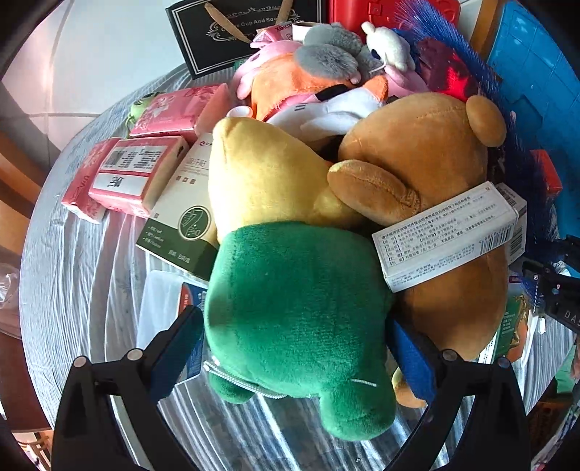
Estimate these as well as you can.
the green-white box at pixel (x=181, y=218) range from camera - 18 centimetres
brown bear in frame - Yes
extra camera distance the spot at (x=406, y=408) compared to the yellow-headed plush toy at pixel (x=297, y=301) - 5 centimetres
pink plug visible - No
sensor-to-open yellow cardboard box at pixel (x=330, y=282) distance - Not visible
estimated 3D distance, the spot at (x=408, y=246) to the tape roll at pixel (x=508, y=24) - Not in the image
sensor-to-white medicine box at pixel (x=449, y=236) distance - 8 centimetres
